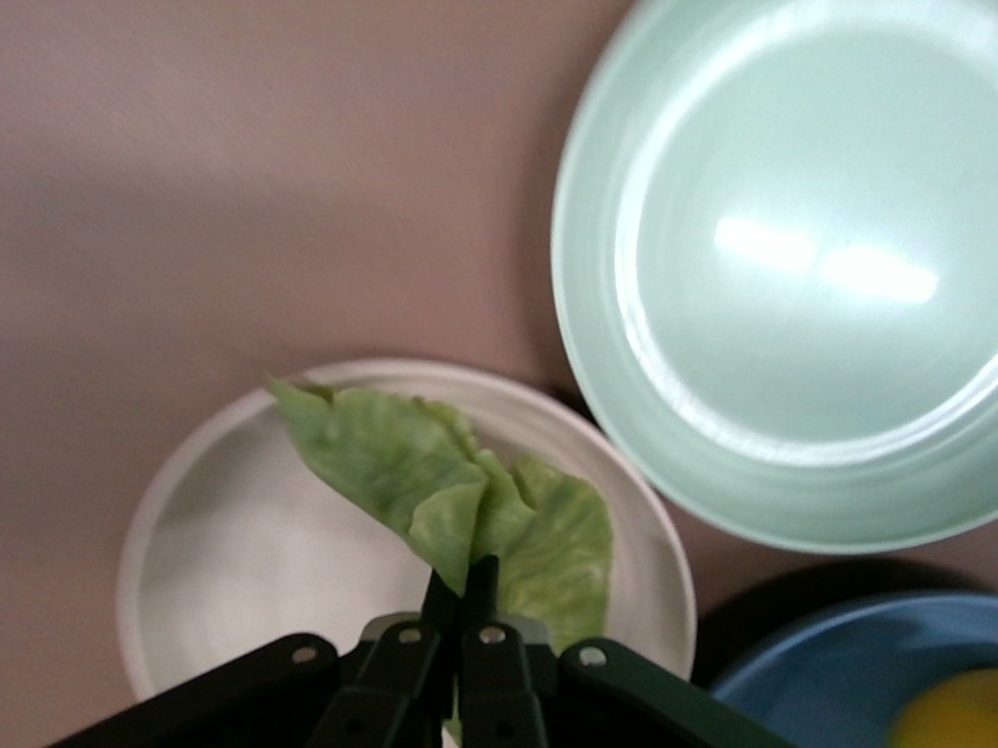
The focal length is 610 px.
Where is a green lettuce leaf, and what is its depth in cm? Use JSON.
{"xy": [452, 501], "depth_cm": 14.7}
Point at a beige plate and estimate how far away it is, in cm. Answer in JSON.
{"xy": [219, 547], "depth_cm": 21.7}
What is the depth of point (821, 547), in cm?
19.9
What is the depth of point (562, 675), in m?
0.11
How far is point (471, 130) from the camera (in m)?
0.20
